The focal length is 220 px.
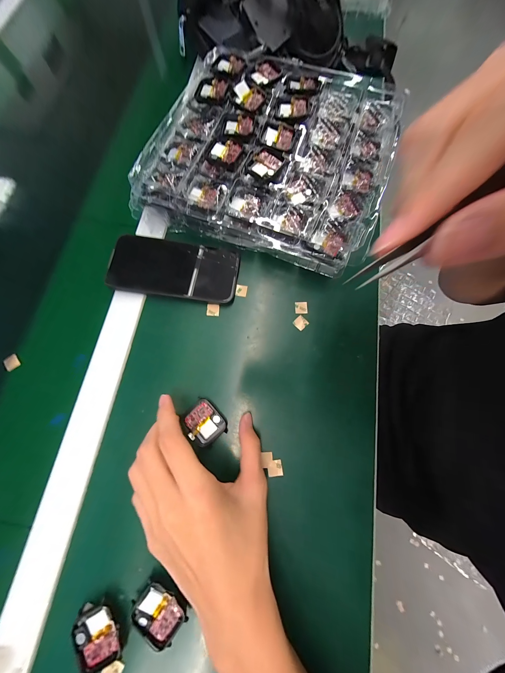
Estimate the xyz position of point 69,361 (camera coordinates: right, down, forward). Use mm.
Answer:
(-1163, 159, 1397)

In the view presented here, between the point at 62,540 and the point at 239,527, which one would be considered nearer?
the point at 239,527

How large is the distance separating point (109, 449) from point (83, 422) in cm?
4.0

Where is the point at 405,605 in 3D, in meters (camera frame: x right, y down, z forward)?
(0.546, 0.958, 0.783)

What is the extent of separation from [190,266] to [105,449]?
233 millimetres

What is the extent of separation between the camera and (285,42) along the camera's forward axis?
0.333 m

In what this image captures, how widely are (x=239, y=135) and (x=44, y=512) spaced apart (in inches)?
18.35

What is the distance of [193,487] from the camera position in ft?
0.535

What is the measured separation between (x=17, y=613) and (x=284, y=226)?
1.501 feet

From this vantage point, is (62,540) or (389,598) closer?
(62,540)

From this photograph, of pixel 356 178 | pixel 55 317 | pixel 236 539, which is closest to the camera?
pixel 236 539

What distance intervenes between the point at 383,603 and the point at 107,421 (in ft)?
3.956

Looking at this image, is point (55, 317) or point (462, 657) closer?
point (462, 657)

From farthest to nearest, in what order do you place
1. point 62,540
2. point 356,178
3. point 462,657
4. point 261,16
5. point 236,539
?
1. point 462,657
2. point 261,16
3. point 356,178
4. point 62,540
5. point 236,539

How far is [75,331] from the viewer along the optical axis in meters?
1.428

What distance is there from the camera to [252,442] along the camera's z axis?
22.1 centimetres

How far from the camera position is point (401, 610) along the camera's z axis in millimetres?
777

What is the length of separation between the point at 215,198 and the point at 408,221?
0.770 feet

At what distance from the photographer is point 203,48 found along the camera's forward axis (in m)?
0.358

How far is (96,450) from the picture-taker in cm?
23.6

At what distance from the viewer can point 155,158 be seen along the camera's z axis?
0.885 feet

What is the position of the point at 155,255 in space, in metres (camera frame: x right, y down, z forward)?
(-0.128, -0.106, 0.289)

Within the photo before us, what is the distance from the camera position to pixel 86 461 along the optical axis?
232 mm
